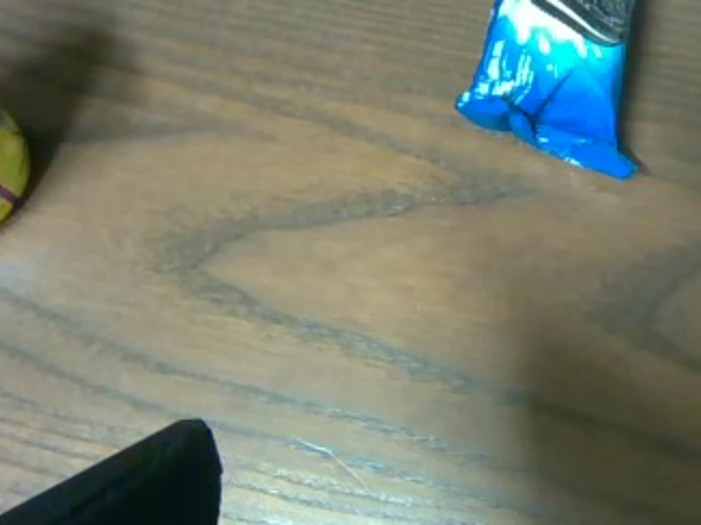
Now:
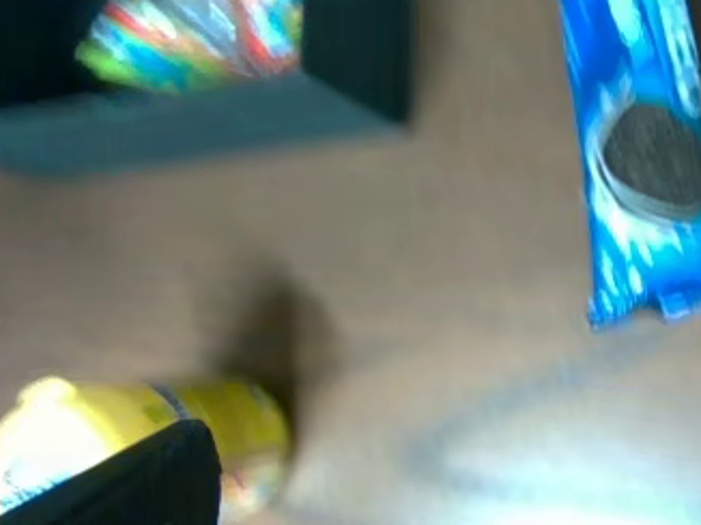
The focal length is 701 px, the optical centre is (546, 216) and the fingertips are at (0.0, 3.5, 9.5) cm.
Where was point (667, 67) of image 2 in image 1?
out of view
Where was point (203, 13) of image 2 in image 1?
out of view
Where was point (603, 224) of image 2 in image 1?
[505, 17]
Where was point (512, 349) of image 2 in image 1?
[347, 161]
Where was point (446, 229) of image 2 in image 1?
[321, 25]
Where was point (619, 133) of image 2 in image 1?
out of view
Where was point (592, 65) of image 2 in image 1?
out of view
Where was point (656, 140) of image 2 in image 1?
out of view
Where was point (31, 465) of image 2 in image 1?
out of view
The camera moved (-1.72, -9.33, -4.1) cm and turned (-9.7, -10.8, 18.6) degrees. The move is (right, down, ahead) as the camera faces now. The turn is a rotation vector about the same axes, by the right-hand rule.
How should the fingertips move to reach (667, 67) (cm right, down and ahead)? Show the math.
Same point in image 1: out of view, so can't triangulate
Depth ≈ 23.4 cm
Right of the camera = (x - centre x) × depth / focal length = (667 - 546) × 23.4 / 701 = 4.0 cm
Down from the camera = (y - centre y) × depth / focal length = (67 - 216) × 23.4 / 701 = -5.0 cm
Offset = (right, down, depth) - fingertips = (4.0, -5.0, 23.4) - (0.0, 3.5, 9.5) = (4.0, -8.5, 13.9) cm
Is that point where the fingertips would close? no
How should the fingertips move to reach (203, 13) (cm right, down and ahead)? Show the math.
Same point in image 1: out of view, so can't triangulate
Depth ≈ 28.6 cm
Right of the camera = (x - centre x) × depth / focal length = (203 - 546) × 28.6 / 701 = -14.0 cm
Down from the camera = (y - centre y) × depth / focal length = (13 - 216) × 28.6 / 701 = -8.3 cm
Offset = (right, down, depth) - fingertips = (-14.0, -8.3, 28.6) - (0.0, 3.5, 9.5) = (-14.0, -11.8, 19.1) cm
Is that point where the fingertips would close? no
